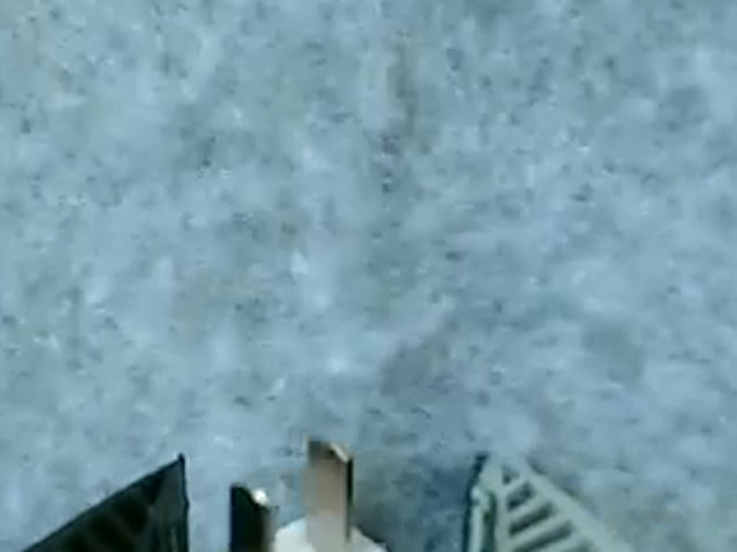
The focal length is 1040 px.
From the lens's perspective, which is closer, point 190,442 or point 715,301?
point 715,301

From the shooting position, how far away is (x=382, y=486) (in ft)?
0.47

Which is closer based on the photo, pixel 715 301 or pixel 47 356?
pixel 715 301

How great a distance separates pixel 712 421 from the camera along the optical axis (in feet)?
0.42

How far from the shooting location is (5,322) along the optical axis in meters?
0.15

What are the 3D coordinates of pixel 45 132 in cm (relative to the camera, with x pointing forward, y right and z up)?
(13.8, -4.4, 1.9)

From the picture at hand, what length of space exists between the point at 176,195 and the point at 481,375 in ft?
0.15

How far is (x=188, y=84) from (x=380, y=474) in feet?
0.19

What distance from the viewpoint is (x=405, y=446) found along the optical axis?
0.461 ft

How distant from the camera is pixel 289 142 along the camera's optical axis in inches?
5.11

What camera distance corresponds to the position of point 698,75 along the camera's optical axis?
0.378 feet

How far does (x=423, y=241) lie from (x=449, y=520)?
3.9cm

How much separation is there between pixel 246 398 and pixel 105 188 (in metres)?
0.04

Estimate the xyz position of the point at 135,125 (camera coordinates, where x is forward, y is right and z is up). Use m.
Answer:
(0.134, -0.031, 0.020)

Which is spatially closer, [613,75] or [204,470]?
[613,75]

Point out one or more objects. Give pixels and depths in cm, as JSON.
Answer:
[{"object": "grey carpeted worktop", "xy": [232, 40], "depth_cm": 12.7}]

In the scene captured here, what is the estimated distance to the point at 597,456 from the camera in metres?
0.13

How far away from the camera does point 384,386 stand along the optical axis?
138 millimetres
